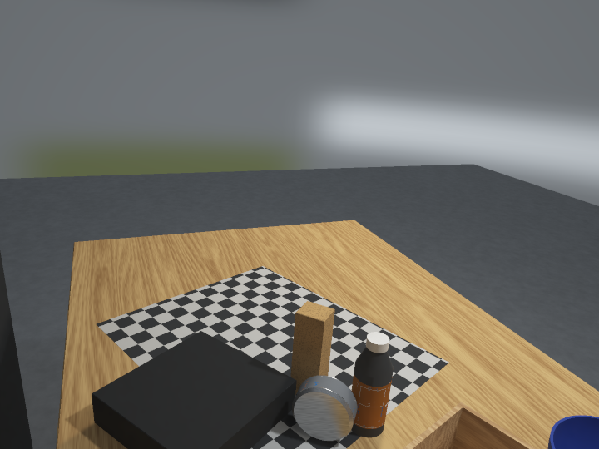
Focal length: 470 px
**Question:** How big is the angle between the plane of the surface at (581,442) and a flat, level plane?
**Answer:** 71 deg

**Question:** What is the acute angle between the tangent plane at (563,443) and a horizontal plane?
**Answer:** 72 deg

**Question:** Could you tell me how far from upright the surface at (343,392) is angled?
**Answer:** 57 deg

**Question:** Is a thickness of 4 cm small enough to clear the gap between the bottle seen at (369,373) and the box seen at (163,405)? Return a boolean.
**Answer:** true

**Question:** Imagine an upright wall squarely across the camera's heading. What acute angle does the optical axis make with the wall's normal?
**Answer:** 20 deg

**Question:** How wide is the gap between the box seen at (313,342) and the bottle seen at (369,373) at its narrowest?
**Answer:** 5 cm

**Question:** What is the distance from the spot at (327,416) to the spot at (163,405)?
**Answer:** 22 cm

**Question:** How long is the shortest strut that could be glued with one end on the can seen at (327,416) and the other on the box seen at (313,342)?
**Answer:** 2 cm

